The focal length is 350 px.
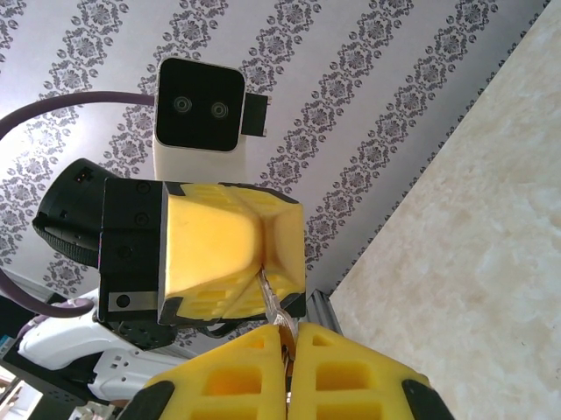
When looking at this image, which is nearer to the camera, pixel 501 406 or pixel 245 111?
pixel 245 111

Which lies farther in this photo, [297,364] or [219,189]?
[219,189]

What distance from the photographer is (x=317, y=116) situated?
0.65 metres

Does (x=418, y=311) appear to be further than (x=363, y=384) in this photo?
Yes

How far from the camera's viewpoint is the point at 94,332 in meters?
0.33

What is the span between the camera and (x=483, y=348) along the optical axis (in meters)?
0.35

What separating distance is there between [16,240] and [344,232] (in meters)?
0.66

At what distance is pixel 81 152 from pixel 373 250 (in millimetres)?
570

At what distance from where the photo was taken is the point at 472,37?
0.63 meters

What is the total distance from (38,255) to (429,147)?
2.660 feet

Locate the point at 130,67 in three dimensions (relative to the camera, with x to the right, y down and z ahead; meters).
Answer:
(-0.262, -0.255, 0.596)

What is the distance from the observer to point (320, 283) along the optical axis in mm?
757

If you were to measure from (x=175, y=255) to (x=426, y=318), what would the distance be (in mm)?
412

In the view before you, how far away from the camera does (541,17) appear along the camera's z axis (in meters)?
0.55

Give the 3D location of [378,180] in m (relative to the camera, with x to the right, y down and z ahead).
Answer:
(0.197, -0.067, 0.698)

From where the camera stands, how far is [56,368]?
387mm

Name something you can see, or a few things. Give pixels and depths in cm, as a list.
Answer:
- key (270, 300): 9.6 cm

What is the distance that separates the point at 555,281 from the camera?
0.32 metres
